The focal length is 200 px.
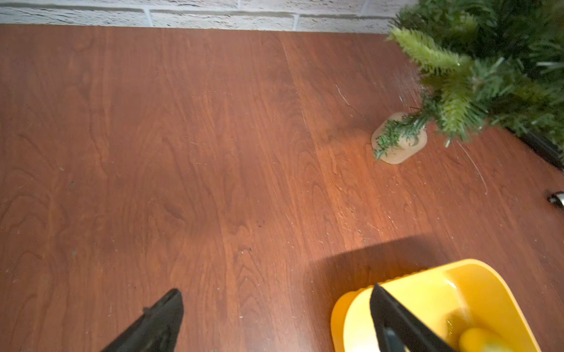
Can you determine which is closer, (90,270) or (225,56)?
(90,270)

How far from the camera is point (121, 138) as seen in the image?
306 mm

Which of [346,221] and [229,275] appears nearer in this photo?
[229,275]

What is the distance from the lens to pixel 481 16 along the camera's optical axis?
0.681 feet

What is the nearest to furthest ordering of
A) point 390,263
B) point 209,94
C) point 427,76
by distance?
point 427,76 → point 390,263 → point 209,94

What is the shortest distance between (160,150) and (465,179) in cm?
55.9

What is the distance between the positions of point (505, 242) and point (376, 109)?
1.054ft

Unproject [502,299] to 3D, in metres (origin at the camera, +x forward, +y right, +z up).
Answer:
(0.258, 0.294, -0.145)

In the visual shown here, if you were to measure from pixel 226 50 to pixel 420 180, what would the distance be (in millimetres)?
449

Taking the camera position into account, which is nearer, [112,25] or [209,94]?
[209,94]

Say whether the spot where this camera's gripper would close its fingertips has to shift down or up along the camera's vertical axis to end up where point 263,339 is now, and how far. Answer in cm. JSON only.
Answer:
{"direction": "down", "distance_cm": 13.6}

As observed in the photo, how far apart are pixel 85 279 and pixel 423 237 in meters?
0.488

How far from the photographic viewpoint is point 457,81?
0.182 metres

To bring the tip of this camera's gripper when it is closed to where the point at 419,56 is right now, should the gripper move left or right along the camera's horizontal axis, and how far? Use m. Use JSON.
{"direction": "right", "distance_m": 0.119}

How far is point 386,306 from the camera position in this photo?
0.080 m

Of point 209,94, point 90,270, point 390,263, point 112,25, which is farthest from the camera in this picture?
point 112,25

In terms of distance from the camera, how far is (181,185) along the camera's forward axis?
0.970ft

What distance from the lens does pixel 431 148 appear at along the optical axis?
0.402m

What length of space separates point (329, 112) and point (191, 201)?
0.969 ft

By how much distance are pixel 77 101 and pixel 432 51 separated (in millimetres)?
478

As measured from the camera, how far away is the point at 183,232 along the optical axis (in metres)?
0.275

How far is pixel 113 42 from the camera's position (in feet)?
1.198

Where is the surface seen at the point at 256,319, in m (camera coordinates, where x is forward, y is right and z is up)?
(0.254, -0.027, -0.166)

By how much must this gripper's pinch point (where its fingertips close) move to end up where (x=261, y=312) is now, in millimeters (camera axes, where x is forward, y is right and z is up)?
(162, -21, -109)

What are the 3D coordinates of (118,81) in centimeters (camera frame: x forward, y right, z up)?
(33.8, -27.2, 16.0)

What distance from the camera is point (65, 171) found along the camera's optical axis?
0.277m

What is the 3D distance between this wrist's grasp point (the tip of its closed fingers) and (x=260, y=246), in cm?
19.5
